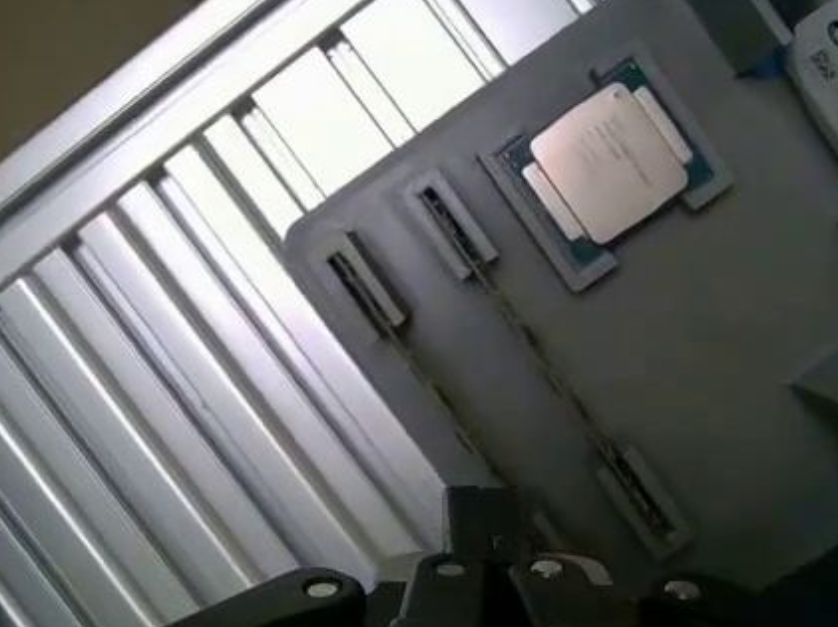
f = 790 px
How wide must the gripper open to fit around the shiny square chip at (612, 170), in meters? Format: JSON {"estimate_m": 0.043}
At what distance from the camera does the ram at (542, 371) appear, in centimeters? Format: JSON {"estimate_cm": 27.0}
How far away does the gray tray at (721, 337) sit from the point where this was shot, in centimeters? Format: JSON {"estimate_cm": 26.7}
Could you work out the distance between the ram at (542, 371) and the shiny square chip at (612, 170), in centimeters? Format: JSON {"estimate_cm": 7.2}
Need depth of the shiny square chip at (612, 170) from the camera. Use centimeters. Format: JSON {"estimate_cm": 25.3}
